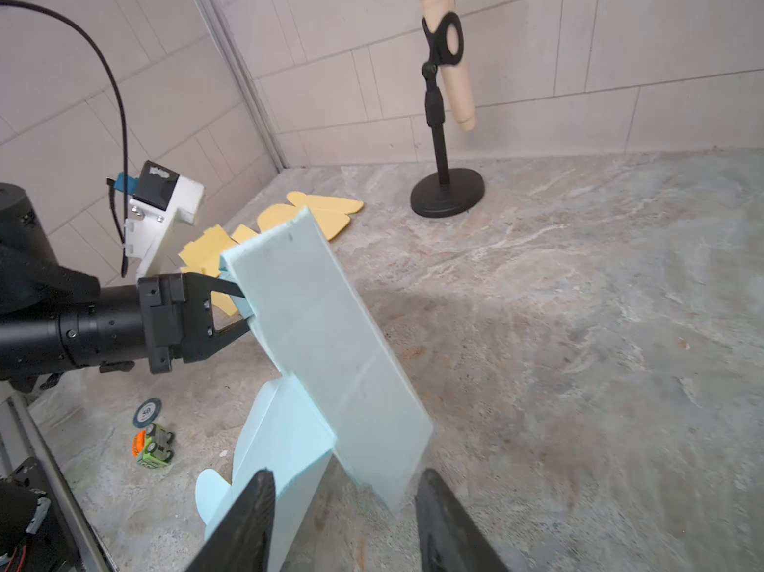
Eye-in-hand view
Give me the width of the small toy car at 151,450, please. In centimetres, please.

4.8

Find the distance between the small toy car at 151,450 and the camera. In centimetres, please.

36.7

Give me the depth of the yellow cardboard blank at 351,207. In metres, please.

0.615

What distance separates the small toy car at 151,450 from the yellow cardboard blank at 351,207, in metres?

0.463

